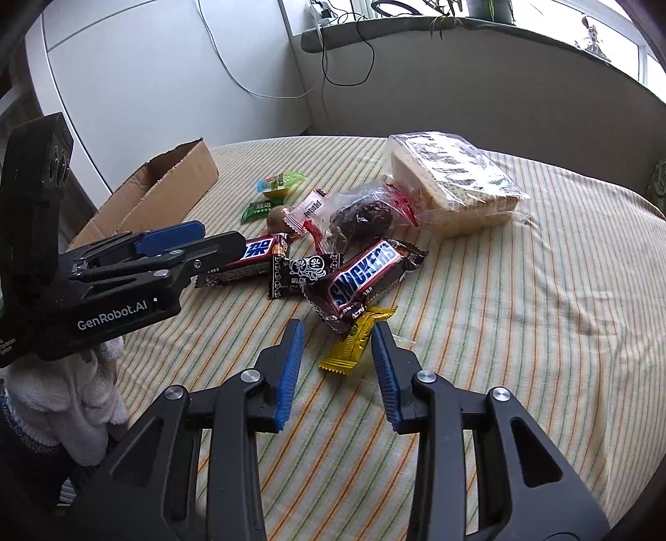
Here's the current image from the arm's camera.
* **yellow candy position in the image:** [357, 339]
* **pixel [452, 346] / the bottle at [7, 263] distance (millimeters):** Not in frame.
